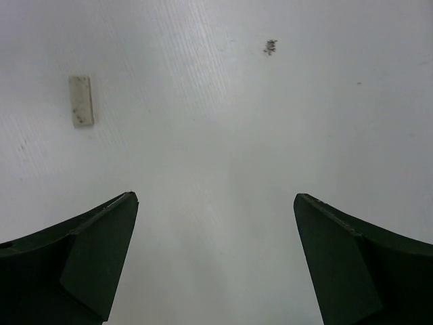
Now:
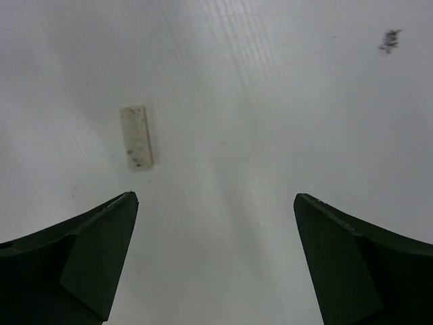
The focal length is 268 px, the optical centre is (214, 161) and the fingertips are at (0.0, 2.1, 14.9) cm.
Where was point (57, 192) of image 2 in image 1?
[7, 143]
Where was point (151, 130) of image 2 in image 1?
[94, 95]
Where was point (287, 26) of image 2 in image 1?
[199, 30]
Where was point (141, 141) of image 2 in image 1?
[85, 103]
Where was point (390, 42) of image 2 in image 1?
[270, 47]
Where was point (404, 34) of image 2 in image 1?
[279, 43]
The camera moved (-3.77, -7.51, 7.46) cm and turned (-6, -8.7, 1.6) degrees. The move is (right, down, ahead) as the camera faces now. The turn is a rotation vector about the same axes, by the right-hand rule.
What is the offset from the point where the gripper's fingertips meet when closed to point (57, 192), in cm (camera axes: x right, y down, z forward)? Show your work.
In image 1: (7, 143)
Lens distortion: small
Corrected for the turn = (7, 143) rotated by (6, 8.7, -1.6) degrees = (63, 122)
Shift in y = 122 - 192 = -70 px
Pixels from centre = 122 - 161 = -39 px
Depth = (focal length * move down - pixels from centre * move ahead) / shift = (268 * (-7.51) - (-39) * 7.46) / (-70) = (-2012.68 - (-290.94)) / (-70) = -1721.74 / (-70) = 24.6 cm
Right of the camera: about -14.6 cm
Down from the camera: about 2.9 cm
From the fingertips = (right, down, depth) - fingertips = (-14.6, 2.9, 24.6) - (0.0, 2.1, 14.9) = (-14.6, 0.8, 9.7) cm
Would the fingertips close on that exact spot? no
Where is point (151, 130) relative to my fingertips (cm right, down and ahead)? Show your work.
In image 1: (94, 95)
Lens distortion: small
Corrected for the turn = (94, 95) rotated by (6, 8.7, -1.6) degrees = (135, 72)
Shift in y = 72 - 130 = -58 px
Pixels from centre = 72 - 161 = -89 px
Depth = (focal length * move down - pixels from centre * move ahead) / shift = (268 * (-7.51) - (-89) * 7.46) / (-58) = (-2012.68 - (-663.94)) / (-58) = -1348.74 / (-58) = 23.3 cm
Right of the camera = (x - centre x) * depth / focal length = (151 - 214) * 23.3 / 268 = -5.5 cm
Down from the camera = (y - centre y) * depth / focal length = (130 - 161) * 23.3 / 268 = -2.7 cm
From the fingertips = (right, down, depth) - fingertips = (-5.5, -2.7, 23.3) - (0.0, 2.1, 14.9) = (-5.5, -4.8, 8.4) cm
Would the fingertips close on that exact spot? no
